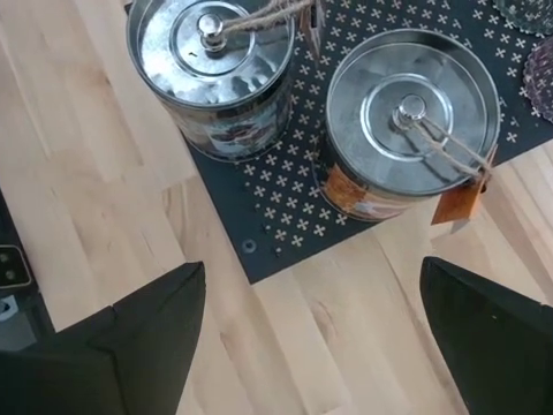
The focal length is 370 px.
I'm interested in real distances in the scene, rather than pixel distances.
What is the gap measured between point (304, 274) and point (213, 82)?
0.247 meters

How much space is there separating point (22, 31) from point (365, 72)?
1.408 feet

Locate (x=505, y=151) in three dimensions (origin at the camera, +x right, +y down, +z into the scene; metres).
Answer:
(0.155, -0.038, 0.248)

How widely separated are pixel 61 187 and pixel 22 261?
0.083 meters

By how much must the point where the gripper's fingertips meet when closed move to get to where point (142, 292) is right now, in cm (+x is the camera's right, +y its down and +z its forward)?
(-4.1, -0.1, -2.7)

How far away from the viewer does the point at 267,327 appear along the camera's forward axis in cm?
37.1

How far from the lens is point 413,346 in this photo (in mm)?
365

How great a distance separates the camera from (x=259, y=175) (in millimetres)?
250

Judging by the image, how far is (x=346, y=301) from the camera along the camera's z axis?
37.2cm

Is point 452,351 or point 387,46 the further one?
point 387,46

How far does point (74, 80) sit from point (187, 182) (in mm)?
172

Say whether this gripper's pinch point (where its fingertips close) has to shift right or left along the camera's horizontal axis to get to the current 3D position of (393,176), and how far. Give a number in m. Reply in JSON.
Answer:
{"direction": "right", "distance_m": 0.038}

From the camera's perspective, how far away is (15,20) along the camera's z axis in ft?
1.374

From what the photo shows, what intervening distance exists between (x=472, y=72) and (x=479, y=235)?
257 millimetres

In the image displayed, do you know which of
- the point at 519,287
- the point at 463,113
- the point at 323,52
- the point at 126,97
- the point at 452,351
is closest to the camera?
the point at 452,351

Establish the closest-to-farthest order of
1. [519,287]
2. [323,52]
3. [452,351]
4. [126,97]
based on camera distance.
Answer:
1. [452,351]
2. [323,52]
3. [519,287]
4. [126,97]

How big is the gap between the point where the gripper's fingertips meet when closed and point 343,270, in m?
0.276

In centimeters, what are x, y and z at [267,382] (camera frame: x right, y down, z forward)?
(-0.8, 17.2, 36.5)

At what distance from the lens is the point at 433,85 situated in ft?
0.553

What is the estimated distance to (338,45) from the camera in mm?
261

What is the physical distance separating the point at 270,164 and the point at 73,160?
25.8cm

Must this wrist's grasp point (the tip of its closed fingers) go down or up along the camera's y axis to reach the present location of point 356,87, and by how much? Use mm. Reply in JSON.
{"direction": "up", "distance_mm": 74}

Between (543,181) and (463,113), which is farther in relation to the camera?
(543,181)

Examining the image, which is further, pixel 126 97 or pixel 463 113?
pixel 126 97

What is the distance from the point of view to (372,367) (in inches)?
14.32

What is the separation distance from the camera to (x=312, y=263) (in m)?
0.377

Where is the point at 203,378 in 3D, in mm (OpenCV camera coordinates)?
(-72, 169, 367)
